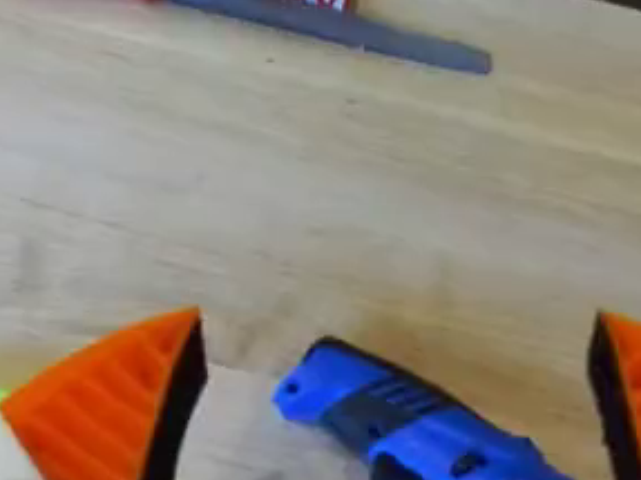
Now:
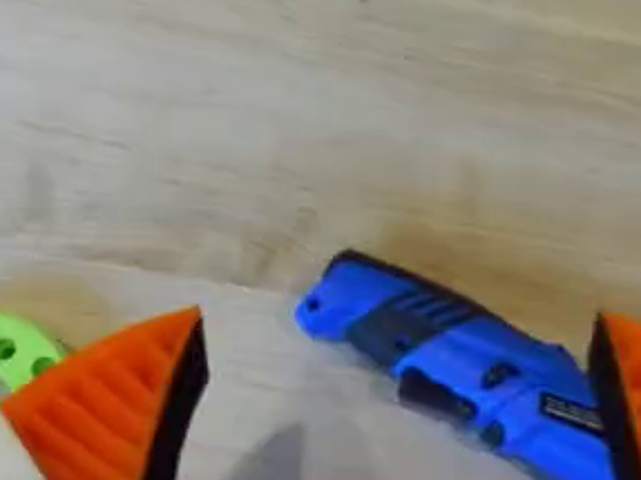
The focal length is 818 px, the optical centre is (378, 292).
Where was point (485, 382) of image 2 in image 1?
[454, 471]
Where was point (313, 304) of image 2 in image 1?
[292, 387]
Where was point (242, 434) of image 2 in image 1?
out of view
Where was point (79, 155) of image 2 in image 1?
[71, 232]
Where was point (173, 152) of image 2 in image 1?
[162, 235]
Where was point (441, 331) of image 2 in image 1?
[413, 419]
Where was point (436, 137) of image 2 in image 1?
[414, 232]
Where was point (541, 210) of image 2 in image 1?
[511, 307]
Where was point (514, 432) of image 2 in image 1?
out of view
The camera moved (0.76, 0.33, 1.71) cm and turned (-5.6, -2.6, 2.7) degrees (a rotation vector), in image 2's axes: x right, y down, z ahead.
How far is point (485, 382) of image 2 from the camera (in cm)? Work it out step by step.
Same point in image 1: (454, 471)
Lens distortion: small
Corrected for the turn = (454, 471) rotated by (5.6, 2.6, -2.7) degrees = (497, 385)
Disparity in x = 497 - 485 = 12 px
Pixels from centre = 497 - 378 = 119 px
Depth = (focal length * move right - pixels from centre * move ahead) / disparity = (818 * 0.76 - 119 * 1.71) / 12 = (621.68 - 203.49) / 12 = 418.19 / 12 = 34.8 cm
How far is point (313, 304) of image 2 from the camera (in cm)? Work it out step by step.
Same point in image 1: (292, 387)
Lens distortion: small
Corrected for the turn = (292, 387) rotated by (5.6, 2.6, -2.7) degrees = (332, 309)
Disparity in x = 332 - 313 = 19 px
Pixels from centre = 332 - 378 = -46 px
Depth = (focal length * move right - pixels from centre * move ahead) / disparity = (818 * 0.76 - (-46) * 1.71) / 19 = (621.68 - (-78.66)) / 19 = 700.34 / 19 = 36.9 cm
